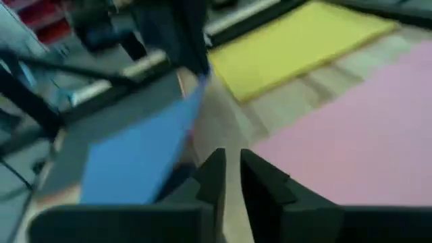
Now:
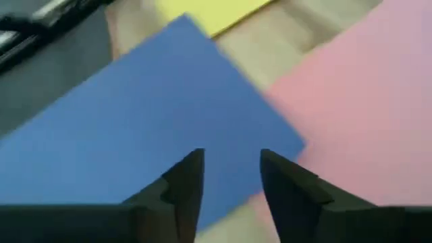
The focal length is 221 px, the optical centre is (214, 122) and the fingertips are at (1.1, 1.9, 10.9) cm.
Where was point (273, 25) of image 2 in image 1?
[295, 91]
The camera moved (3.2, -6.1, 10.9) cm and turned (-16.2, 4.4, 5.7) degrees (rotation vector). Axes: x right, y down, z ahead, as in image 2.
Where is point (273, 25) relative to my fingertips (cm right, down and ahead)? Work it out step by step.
Same point in image 1: (295, 91)
Lens distortion: small
Without the rotation = (295, 91) rotated by (16.2, -4.4, -5.7) degrees = (276, 17)
Disparity in y = 17 - 25 = -8 px, too small to triangulate
Depth by eye ≈ 23.3 cm
Right of the camera = (x - centre x) · depth / focal length = (273 - 214) · 23.3 / 221 = 6.2 cm
Down from the camera = (y - centre y) · depth / focal length = (25 - 122) · 23.3 / 221 = -10.2 cm
From the fingertips = (right, down, depth) - fingertips = (6.2, -10.2, 23.3) - (1.1, 1.9, 10.9) = (5.1, -12.1, 12.4) cm
Is that point where the fingertips would close? no
